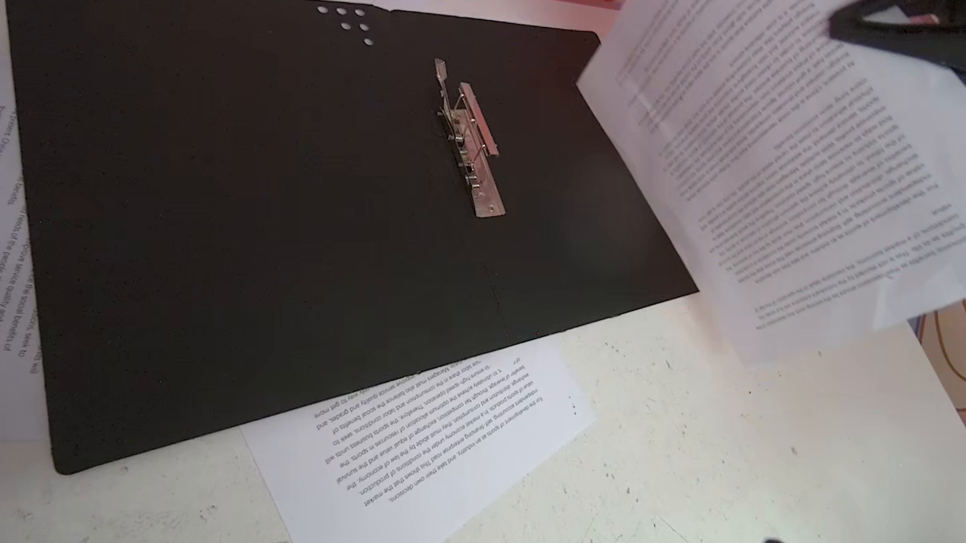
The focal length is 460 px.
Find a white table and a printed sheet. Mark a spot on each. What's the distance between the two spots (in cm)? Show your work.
White table: at (677, 514), depth ≈ 35.3 cm
Printed sheet: at (443, 451), depth ≈ 29.7 cm
Gap across the image ≈ 18.2 cm
Depth gap = 35.3 - 29.7 = 5.6 cm
Total distance = √(gap across the image² + depth gap²) = √(18.2² + 5.6²) = 19.0 cm
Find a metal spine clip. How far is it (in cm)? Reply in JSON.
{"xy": [472, 148], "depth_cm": 38.8}
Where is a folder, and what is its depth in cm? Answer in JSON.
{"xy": [253, 197], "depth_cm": 30.2}
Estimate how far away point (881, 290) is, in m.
0.29
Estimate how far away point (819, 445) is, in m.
0.44
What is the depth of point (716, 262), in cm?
35.2
